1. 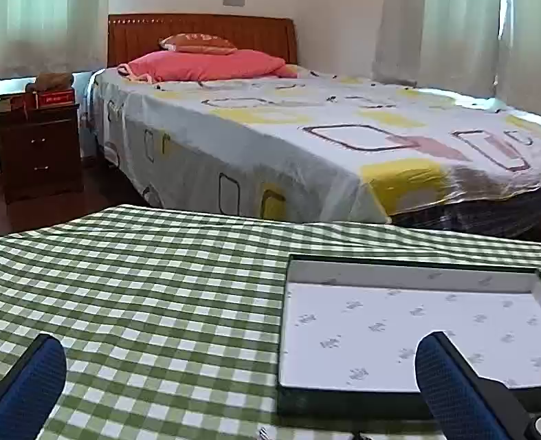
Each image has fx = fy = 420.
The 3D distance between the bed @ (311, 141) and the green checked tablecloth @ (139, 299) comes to 52.8 cm.
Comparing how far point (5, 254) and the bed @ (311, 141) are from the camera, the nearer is point (5, 254).
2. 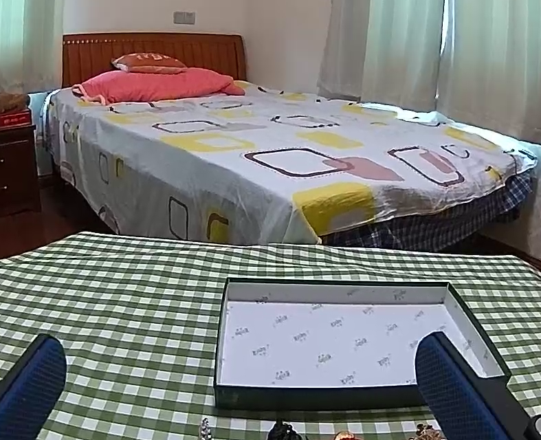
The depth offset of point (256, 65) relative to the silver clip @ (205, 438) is 265.0 cm.
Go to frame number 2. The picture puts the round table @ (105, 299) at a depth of 55.5 cm.
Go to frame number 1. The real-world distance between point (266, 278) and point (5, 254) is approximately 36.0 cm.
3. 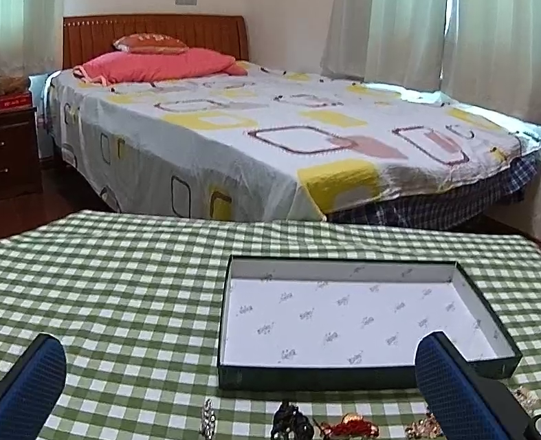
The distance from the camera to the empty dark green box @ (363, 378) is 38.4 cm.
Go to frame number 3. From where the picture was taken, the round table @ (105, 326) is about 45.3 cm away.
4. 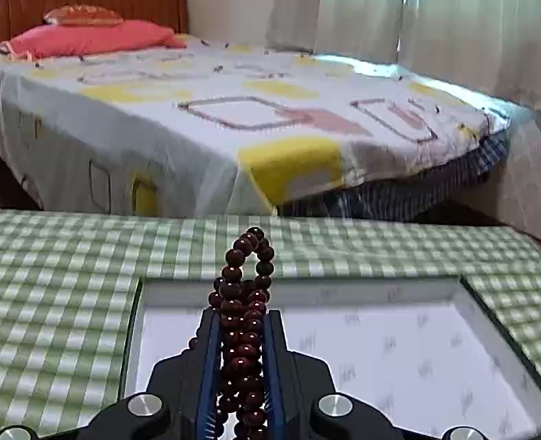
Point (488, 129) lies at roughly 142.1 cm from the camera.
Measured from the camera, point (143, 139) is 70.9 cm away.
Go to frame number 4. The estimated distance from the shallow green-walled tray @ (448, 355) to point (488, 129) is 133.1 cm.
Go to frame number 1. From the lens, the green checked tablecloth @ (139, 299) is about 44.2 cm away.
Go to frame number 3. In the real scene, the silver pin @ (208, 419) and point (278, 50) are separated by 282.9 cm, point to point.
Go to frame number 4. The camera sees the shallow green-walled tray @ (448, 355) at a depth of 35.9 cm.
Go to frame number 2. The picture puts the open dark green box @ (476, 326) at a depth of 49.5 cm.
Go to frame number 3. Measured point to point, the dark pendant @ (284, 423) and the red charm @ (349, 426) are 5.8 cm apart.
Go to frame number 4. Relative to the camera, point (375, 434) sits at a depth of 6.7 cm.
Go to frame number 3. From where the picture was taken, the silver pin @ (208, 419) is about 34.5 cm away.
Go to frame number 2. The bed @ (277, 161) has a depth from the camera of 102.3 cm.
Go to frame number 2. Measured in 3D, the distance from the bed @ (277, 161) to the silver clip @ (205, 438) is 75.6 cm.
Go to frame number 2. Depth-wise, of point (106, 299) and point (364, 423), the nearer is point (364, 423).
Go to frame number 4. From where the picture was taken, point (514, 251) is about 60.1 cm away.
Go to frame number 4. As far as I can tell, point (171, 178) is 67.2 cm from the camera.
